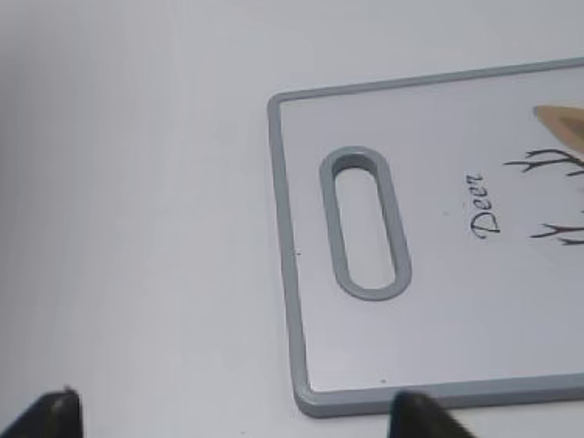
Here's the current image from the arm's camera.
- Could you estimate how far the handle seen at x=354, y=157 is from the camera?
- approximately 44.8 cm
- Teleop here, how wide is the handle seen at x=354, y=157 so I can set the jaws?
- approximately 3.8 cm
